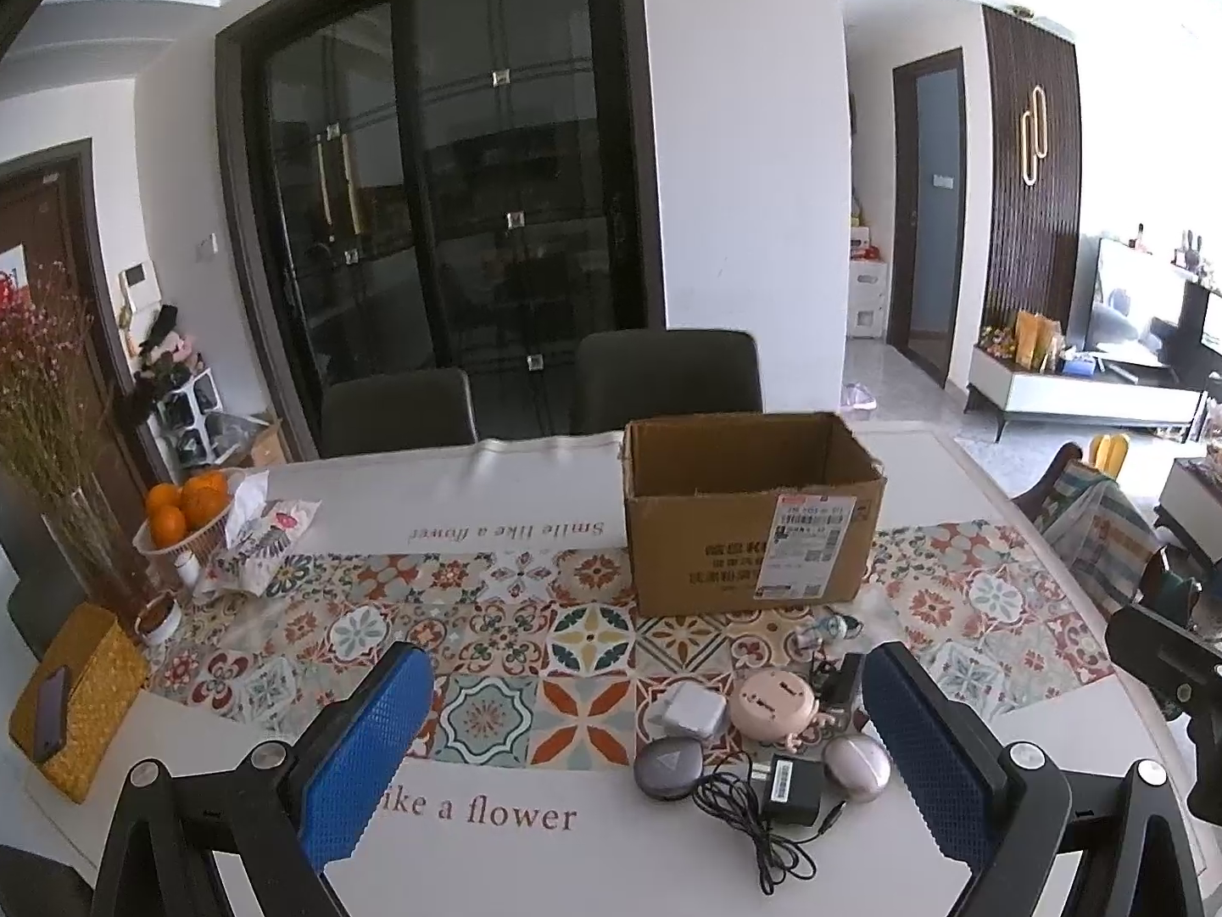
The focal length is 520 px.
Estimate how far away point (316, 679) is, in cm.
44.6
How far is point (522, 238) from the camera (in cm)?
146.8
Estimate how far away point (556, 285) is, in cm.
155.6
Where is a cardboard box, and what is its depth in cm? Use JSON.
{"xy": [744, 512], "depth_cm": 43.7}
